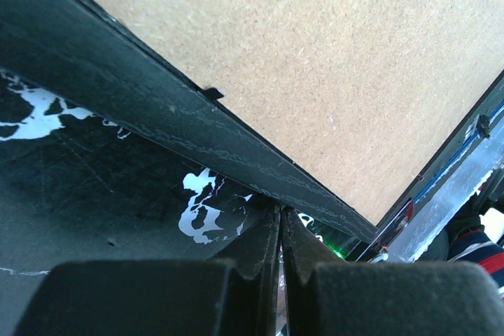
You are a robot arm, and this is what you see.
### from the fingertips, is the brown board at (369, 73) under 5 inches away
yes

